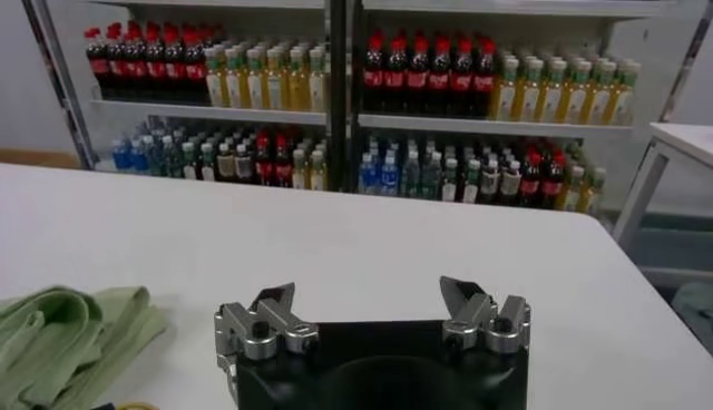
**Question:** What's the distance from my viewpoint to the surface at <110, 109>?
**Answer:** 1.34 m.

**Question:** Check which of the surface at <55, 84> and the surface at <270, 256> is farther from the camera.
**Answer:** The surface at <55, 84>.

**Question:** Let me know the depth of the surface at <25, 75>.
**Answer:** 2.01 m.

**Question:** How far away from the viewer does the surface at <674, 100> sit?
**Answer:** 1.03 m.

